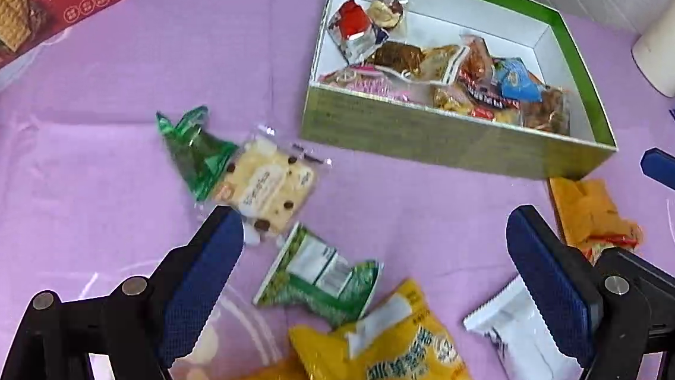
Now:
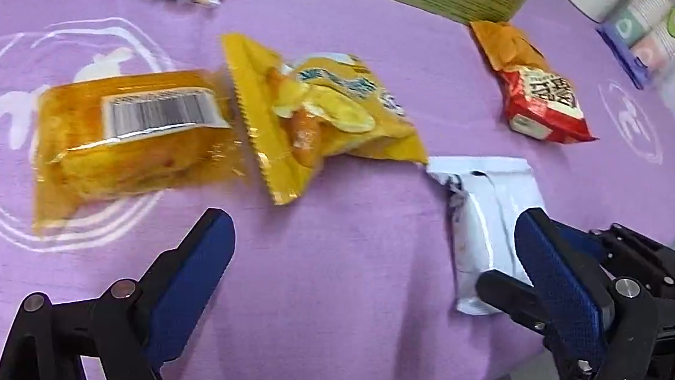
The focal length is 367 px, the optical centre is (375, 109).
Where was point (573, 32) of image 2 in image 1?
[649, 132]
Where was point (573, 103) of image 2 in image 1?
hidden
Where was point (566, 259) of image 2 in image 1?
on the gripper
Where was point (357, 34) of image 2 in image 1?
[435, 239]
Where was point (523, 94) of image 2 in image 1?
hidden
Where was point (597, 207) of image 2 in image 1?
hidden
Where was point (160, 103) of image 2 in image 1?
out of view
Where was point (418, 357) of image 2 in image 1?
out of view
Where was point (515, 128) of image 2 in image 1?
hidden
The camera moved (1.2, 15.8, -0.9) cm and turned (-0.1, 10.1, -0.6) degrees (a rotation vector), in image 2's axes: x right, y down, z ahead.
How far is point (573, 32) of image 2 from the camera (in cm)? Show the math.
Same point in image 1: (649, 132)
Lens distortion: too large to triangulate
Estimated depth: about 51.7 cm
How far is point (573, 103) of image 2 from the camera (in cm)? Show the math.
Same point in image 1: hidden, so can't triangulate
Estimated depth: about 27.0 cm
